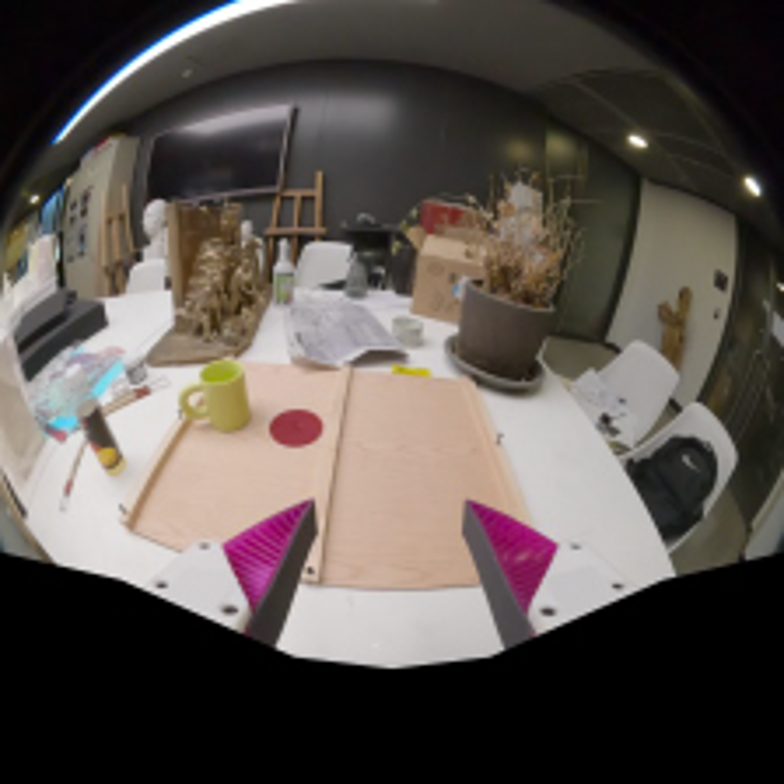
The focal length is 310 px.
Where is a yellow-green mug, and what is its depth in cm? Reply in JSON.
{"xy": [222, 397], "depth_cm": 41.4}
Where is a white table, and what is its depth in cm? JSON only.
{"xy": [386, 617], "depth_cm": 26.0}
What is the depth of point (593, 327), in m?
3.379
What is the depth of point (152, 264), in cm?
138.5
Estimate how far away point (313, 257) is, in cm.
178.0
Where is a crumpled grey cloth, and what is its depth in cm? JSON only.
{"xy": [351, 334], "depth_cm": 79.3}
